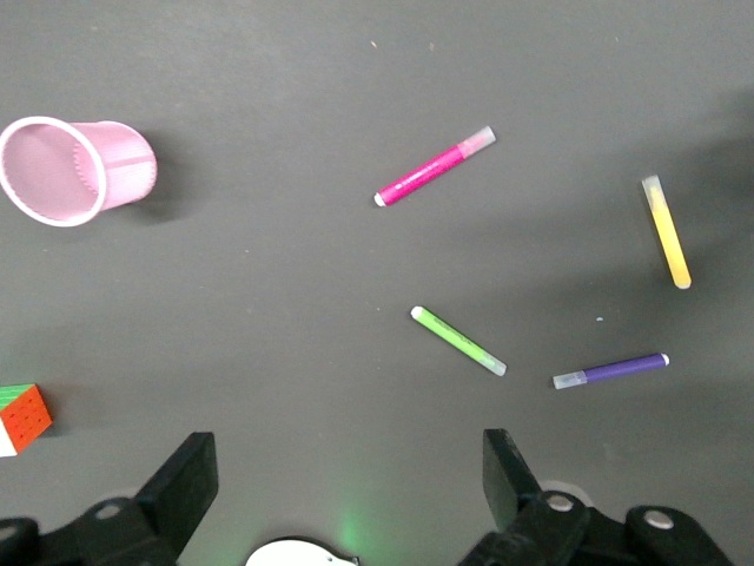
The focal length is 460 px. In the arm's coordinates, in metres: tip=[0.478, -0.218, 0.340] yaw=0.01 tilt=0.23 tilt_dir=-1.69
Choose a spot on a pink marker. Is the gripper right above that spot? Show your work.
Pink marker: at (456, 153)
Where the gripper would land: (379, 243)
Gap right in the image: about 0.079 m
Gap up in the image: about 0.092 m
Image right, in the arm's axes = (cos(yaw), sin(yaw)) = (cos(0.01), sin(0.01)) = (1.000, 0.010)
Image up, in the arm's axes = (-sin(yaw), cos(yaw)) = (-0.010, 1.000)
Move = gap right * image right + gap up * image up = 0.079 * (1.000, 0.010) + 0.092 * (-0.010, 1.000) = (0.078, 0.093) m
Target = tip + move = (0.478, -0.218) + (0.078, 0.093) = (0.556, -0.125) m
Distance to move = sqrt(0.078^2 + 0.093^2) = 0.121 m
Lined up (within 0.02 m)? 0.121 >= 0.02, so no
